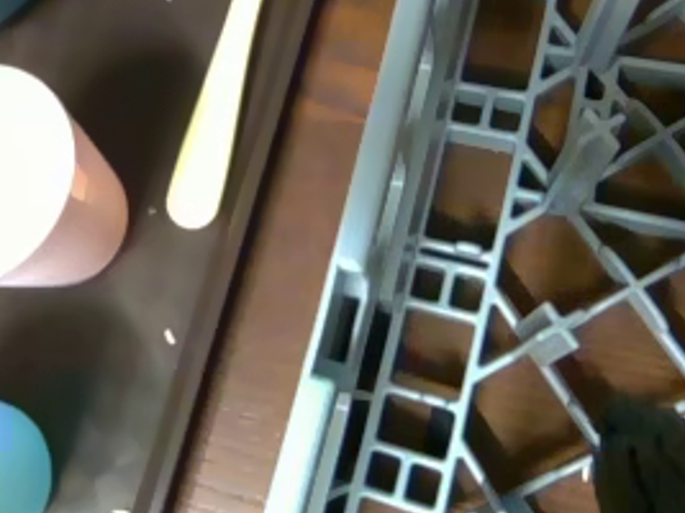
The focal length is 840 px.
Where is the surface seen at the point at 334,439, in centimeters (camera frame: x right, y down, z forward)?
(-0.4, 5.2, 24.8)

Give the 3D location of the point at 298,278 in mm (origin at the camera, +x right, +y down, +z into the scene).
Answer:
(-18, 8, 330)

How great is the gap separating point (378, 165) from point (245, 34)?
0.132 meters

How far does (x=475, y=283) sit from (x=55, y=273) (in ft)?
0.495

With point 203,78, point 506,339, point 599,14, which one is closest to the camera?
point 599,14

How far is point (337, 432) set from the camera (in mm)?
249

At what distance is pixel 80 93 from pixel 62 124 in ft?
0.318

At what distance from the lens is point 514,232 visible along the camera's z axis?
32.5 centimetres

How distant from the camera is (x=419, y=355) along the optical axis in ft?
1.048

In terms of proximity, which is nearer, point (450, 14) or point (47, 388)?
point (450, 14)

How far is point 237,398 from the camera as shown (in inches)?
12.78

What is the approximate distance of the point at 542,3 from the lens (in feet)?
1.099

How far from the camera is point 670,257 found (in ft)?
1.034

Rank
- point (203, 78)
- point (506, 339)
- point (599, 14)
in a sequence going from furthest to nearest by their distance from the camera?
point (203, 78) > point (506, 339) > point (599, 14)

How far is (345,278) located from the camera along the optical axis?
9.28 inches

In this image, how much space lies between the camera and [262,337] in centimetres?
32.7

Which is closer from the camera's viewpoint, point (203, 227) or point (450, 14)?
point (450, 14)

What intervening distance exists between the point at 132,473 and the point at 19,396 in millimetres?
58

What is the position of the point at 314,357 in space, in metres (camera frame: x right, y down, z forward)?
(-0.009, 0.027, 0.230)

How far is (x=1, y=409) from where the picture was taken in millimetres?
303

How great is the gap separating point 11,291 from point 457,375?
18.4 centimetres

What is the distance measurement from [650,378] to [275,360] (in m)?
0.128

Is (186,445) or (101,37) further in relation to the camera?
(101,37)
